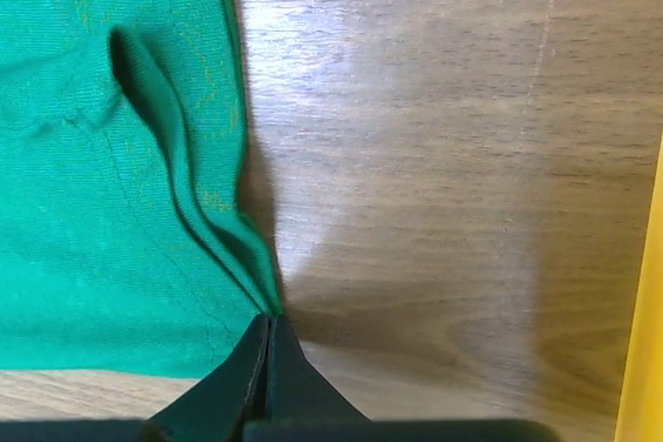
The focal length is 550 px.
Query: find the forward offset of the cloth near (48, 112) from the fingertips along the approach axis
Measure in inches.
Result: 1.8
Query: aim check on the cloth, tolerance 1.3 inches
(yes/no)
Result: no
